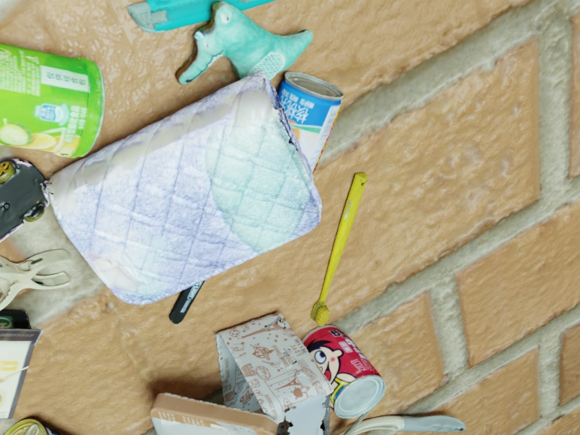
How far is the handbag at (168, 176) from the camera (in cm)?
55.5
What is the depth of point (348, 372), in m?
0.761
